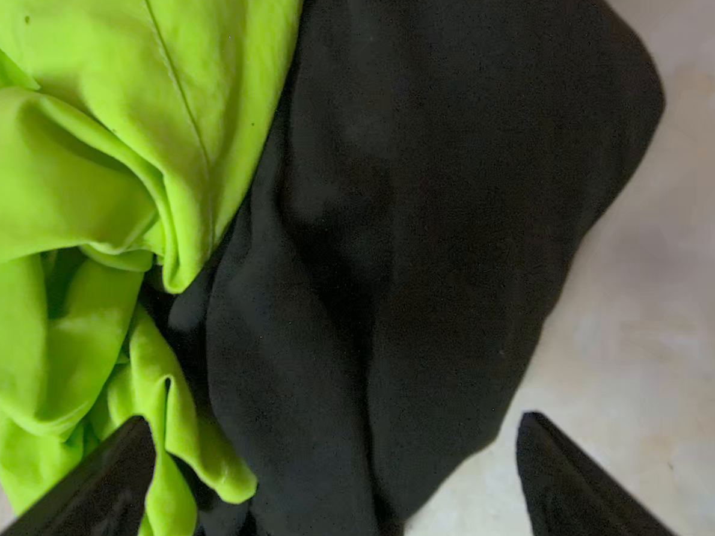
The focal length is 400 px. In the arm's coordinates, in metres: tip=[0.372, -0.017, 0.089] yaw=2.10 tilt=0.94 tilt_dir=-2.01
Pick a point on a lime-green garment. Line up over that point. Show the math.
Lime-green garment: at (73, 128)
Spot straight below the gripper: (380, 425)
Gap right in the image ≈ -0.055 m
Gap up in the image ≈ 0.074 m
Image right, in the arm's axes = (cos(yaw), sin(yaw)) = (cos(2.10), sin(2.10)) = (-0.505, 0.863)
Image up, in the arm's axes = (-sin(yaw), cos(yaw)) = (-0.863, -0.505)
Move = gap right × image right + gap up × image up = -0.055 × (-0.505, 0.863) + 0.074 × (-0.863, -0.505) = (-0.036, -0.085) m
Target = tip + move = (0.372, -0.017) + (-0.036, -0.085) = (0.336, -0.102) m
Distance to move = √((-0.036)² + (-0.085)²) = 0.092 m
Lined up already (within 0.02 m)? 0.092 ≥ 0.02, so no
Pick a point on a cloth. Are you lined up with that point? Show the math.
Cloth: at (474, 101)
Spot straight below the gripper: (380, 425)
Gap right in the image ≈ 0.035 m
Gap up in the image ≈ 0.076 m
Image right, in the arm's axes = (cos(yaw), sin(yaw)) = (cos(2.10), sin(2.10)) = (-0.505, 0.863)
Image up, in the arm's axes = (-sin(yaw), cos(yaw)) = (-0.863, -0.505)
Move = gap right × image right + gap up × image up = 0.035 × (-0.505, 0.863) + 0.076 × (-0.863, -0.505) = (-0.083, -0.008) m
Target = tip + move = (0.372, -0.017) + (-0.083, -0.008) = (0.289, -0.025) m
Distance to move = √((-0.083)² + (-0.008)²) = 0.083 m
Lined up (within 0.02 m)? 0.083 ≥ 0.02, so no
